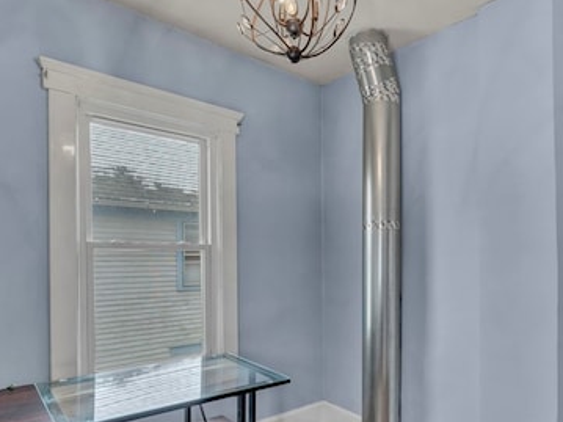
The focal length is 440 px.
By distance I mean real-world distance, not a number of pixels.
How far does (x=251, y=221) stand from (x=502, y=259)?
1.64 m

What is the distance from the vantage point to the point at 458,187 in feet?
8.44

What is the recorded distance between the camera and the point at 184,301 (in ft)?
9.13

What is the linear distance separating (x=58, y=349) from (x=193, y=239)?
974 mm

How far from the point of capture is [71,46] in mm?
2487

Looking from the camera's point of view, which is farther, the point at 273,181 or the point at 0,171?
the point at 273,181

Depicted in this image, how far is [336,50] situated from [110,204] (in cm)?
175

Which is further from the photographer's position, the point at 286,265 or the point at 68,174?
the point at 286,265

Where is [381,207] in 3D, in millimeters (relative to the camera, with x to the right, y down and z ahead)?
(646, -13, 2738)

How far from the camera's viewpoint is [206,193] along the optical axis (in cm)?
294

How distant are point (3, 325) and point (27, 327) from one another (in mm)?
97

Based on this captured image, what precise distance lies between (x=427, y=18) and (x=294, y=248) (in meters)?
1.74

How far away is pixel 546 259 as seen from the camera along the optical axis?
6.77ft

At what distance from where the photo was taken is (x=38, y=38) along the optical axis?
239cm

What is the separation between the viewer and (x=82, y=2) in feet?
8.35

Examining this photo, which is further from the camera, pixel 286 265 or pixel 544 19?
pixel 286 265

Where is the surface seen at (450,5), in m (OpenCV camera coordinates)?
(0.96, -1.14, 2.50)

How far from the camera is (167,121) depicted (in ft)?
9.05

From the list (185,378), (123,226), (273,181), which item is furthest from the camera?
(273,181)

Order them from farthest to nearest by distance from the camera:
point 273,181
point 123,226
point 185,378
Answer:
point 273,181
point 123,226
point 185,378

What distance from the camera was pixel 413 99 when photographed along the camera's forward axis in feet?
9.50

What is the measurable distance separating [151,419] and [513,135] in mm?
2590

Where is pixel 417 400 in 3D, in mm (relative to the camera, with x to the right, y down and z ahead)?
(893, 1238, 2665)
